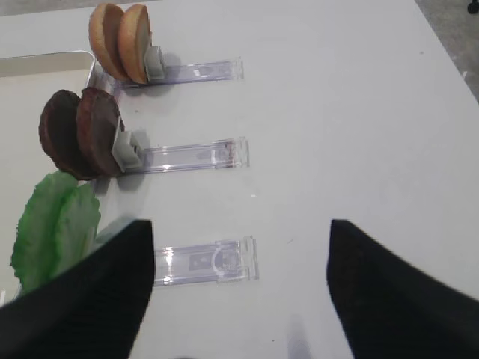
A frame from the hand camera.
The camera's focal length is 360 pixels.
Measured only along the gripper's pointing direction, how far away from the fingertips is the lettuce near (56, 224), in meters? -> around 0.117 m
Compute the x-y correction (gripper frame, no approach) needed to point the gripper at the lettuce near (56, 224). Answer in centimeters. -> 12.6 cm to the left, 6.1 cm down
